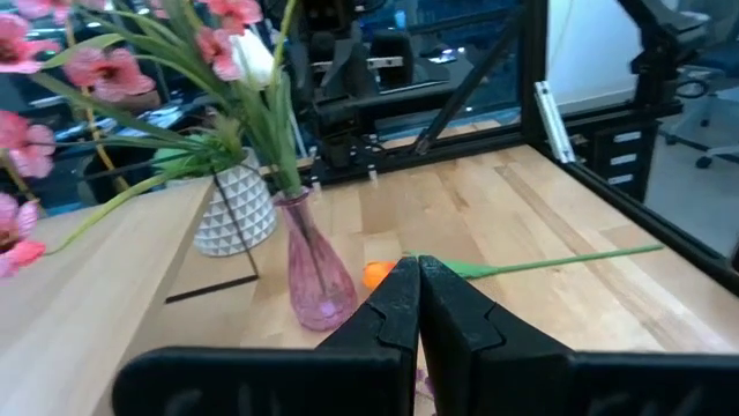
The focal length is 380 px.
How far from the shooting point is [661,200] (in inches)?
71.23

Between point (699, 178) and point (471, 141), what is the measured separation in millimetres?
1913

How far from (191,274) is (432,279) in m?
0.522

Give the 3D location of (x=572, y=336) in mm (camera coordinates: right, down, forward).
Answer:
(175, 110, 326)

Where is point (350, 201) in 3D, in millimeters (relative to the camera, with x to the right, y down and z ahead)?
(-38, -17, 637)

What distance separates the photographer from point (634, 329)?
12.57 inches

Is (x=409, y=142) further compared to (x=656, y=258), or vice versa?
(x=409, y=142)

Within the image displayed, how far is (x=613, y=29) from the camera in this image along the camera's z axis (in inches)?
108.37

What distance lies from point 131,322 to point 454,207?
0.438 metres

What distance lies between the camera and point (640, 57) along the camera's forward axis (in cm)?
68.1

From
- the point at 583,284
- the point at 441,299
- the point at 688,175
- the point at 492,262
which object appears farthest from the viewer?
the point at 688,175

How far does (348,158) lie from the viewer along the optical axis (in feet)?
2.316

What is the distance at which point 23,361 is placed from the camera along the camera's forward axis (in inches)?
8.04

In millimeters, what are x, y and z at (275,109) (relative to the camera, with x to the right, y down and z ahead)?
(-73, -77, 281)

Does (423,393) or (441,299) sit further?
(423,393)

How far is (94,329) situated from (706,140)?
2974 millimetres

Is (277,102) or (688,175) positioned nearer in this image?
(277,102)

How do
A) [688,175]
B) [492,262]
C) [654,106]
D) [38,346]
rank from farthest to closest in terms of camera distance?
[688,175] > [654,106] > [492,262] > [38,346]

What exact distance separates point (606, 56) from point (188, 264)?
3.346m

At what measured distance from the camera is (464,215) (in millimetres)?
534

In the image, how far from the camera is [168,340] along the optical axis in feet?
1.368

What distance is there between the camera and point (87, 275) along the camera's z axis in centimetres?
27.5

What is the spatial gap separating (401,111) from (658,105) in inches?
21.86
